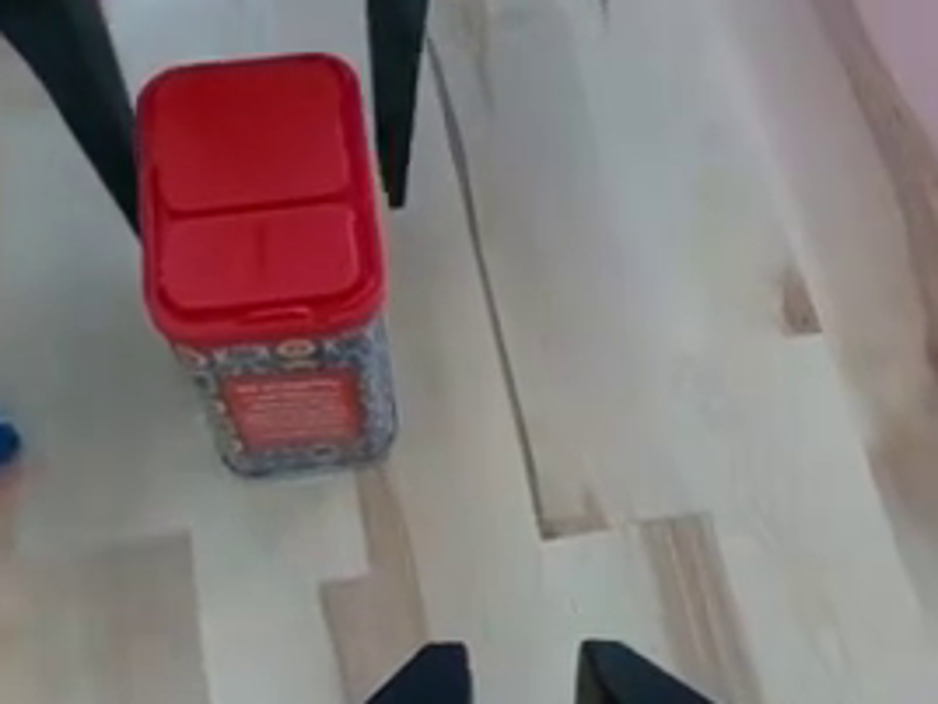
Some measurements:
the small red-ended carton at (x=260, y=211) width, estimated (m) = 0.05
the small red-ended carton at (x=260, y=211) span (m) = 0.10
